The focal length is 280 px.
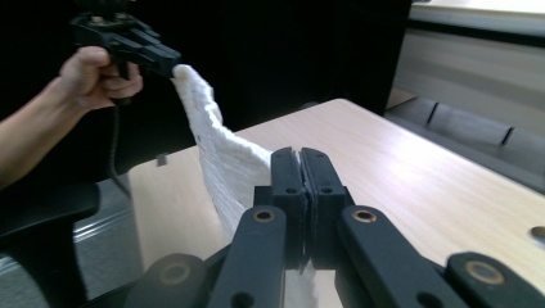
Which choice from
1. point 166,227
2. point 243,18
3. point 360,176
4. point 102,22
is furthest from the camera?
point 243,18

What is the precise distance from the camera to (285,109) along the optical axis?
4.427 feet

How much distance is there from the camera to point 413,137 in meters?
0.615

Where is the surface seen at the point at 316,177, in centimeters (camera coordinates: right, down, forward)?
(1.4, 0.7, 8.9)

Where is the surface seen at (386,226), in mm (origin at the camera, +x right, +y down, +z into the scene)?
(28, 17, 67)

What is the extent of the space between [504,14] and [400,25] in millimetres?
400

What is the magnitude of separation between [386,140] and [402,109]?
1.651m

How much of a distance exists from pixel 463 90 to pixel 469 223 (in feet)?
4.222

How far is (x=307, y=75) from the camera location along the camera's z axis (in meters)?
1.336

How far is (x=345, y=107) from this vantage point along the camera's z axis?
76.5 cm

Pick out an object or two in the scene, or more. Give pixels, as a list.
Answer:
- cloth [219,154]

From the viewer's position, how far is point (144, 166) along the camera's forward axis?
626 mm

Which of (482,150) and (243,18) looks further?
(482,150)

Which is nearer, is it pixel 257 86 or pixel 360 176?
pixel 360 176

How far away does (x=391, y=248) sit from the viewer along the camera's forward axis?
0.192ft

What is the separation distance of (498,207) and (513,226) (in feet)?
0.123

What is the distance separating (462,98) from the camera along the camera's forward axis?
1.435 meters

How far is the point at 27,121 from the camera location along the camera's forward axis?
1.227 feet
